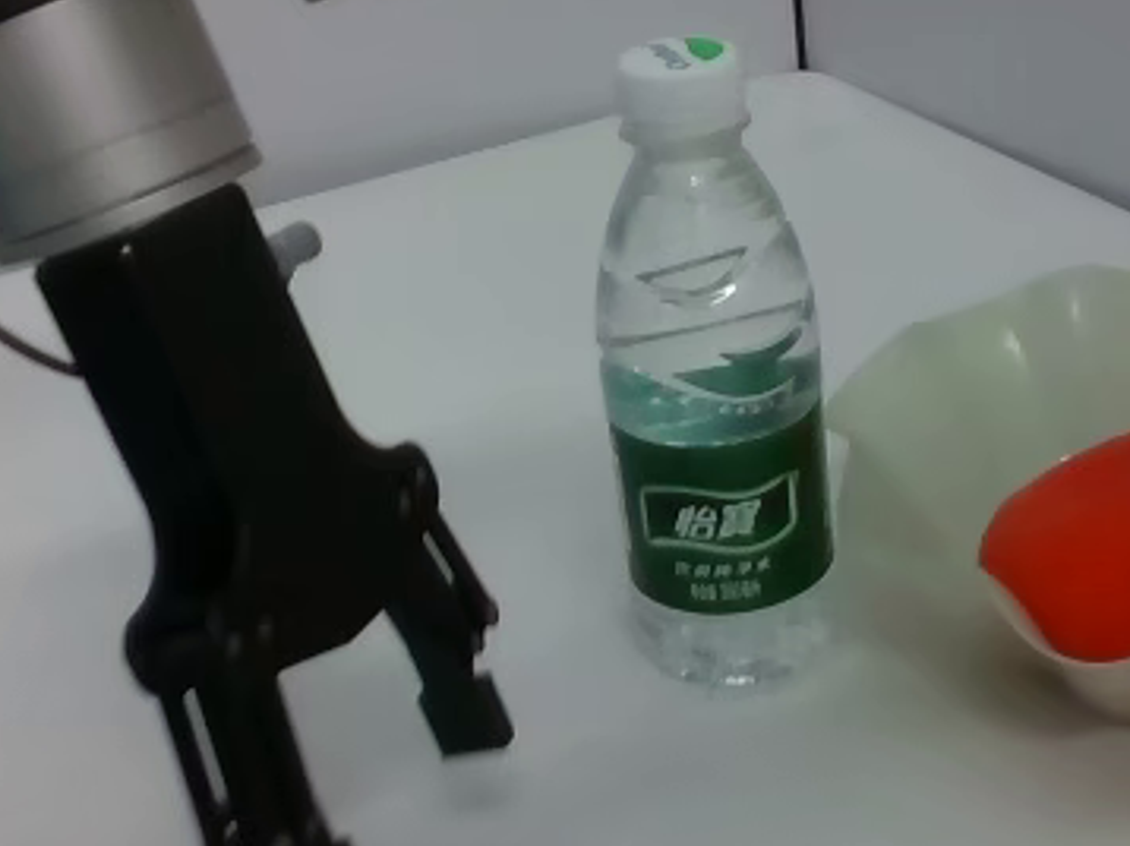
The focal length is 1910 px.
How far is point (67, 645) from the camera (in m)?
0.597
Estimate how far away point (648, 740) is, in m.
0.525
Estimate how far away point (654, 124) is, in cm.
47.1
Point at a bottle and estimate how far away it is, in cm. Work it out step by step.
Position in the image: (718, 399)
Edges: (675, 40), (746, 683)
Apparent span = √((746 − 675)² + (683 − 40)²) = 647 px
Actual span ≈ 18.0 cm
Depth = focal length × actual span ÷ apparent span = 1910 × 18.0 ÷ 647 = 53.1 cm
